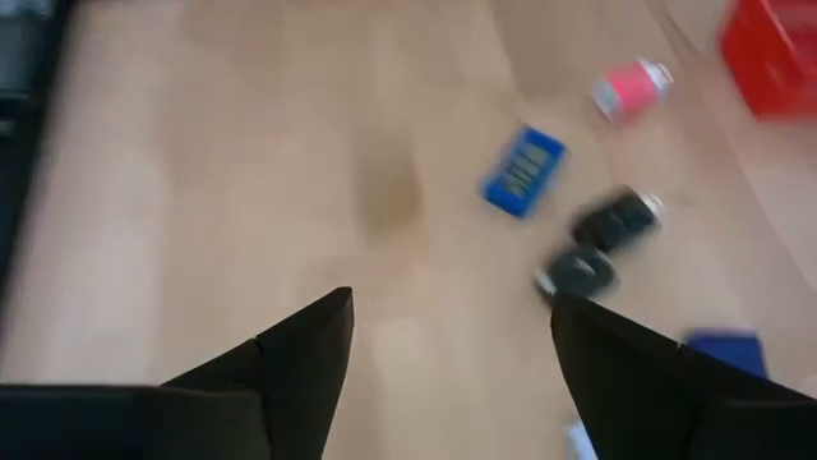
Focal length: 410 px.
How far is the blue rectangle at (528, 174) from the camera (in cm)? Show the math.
Actual span ≈ 3.5 cm
Endpoints: (503, 158), (546, 185)
Span in pixels = √((546 - 503)² + (185 - 158)²) = 51 px
Distance = focal length · actual span / span in pixels = 410 · 3.5 / 51 = 28.1 cm
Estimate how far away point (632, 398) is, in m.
0.073
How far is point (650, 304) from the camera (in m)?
0.262
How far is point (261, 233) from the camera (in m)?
0.290
